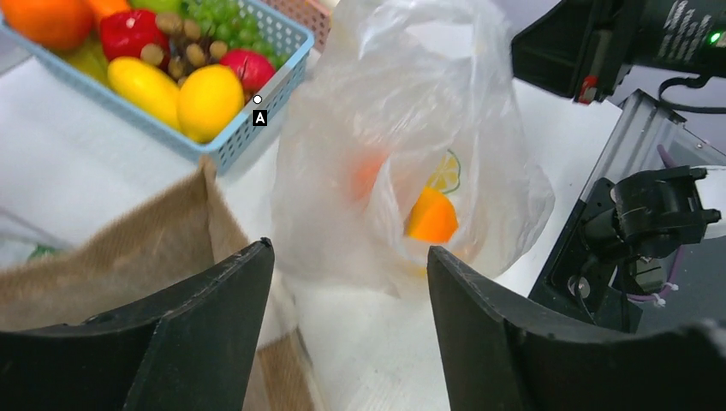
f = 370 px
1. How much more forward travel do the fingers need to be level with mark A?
0.274 m
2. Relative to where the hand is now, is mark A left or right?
left
